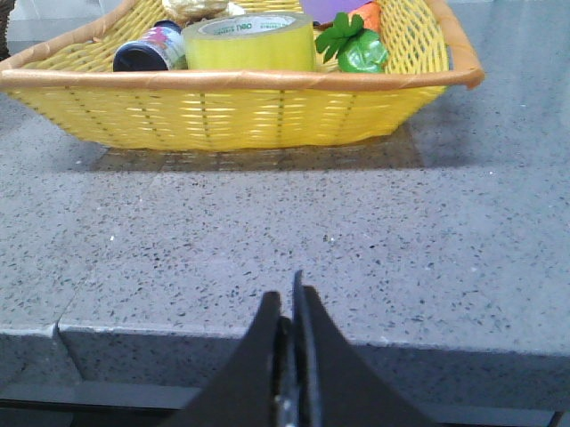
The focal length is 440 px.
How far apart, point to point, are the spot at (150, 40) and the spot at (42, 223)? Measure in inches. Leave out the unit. 7.2
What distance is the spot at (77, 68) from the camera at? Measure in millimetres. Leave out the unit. 338
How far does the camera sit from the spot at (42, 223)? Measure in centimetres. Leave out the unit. 24.9
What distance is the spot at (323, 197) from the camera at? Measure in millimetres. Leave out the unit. 255
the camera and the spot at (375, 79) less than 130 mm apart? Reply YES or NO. NO
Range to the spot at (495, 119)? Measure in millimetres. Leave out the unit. 328
